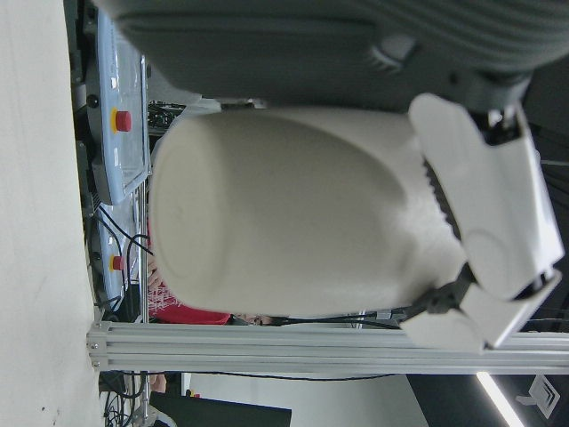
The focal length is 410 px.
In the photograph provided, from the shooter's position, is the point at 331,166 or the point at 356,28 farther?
the point at 331,166

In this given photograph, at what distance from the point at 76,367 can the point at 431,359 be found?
0.48 meters

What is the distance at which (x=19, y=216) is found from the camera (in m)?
0.36

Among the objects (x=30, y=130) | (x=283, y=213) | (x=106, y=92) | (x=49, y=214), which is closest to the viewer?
(x=283, y=213)

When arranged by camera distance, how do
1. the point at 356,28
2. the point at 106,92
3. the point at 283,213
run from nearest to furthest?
1. the point at 356,28
2. the point at 283,213
3. the point at 106,92

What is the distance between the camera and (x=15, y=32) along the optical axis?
1.113ft

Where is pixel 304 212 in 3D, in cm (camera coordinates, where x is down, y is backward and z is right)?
(0.0, -9.9, 0.4)

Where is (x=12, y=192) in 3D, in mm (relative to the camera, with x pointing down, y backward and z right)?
(-16, -350, -234)

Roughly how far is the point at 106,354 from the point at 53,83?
0.35 metres

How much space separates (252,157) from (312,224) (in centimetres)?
2.2

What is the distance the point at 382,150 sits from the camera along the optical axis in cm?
10.2

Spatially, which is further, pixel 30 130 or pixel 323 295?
pixel 30 130

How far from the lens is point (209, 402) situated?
2.869 feet

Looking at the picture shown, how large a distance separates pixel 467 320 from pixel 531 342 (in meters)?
0.64

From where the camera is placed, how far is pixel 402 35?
75mm

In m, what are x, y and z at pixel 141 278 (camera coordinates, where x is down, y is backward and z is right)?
(0.154, -0.943, -0.331)

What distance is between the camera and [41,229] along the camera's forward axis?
16.02 inches

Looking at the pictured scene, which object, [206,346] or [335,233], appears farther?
[206,346]

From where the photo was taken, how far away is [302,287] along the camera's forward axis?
0.10 m

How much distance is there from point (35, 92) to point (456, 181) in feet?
1.34

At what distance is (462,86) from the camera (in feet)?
0.25

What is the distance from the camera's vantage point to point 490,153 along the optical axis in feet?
0.26

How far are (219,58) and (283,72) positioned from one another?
0.045 feet
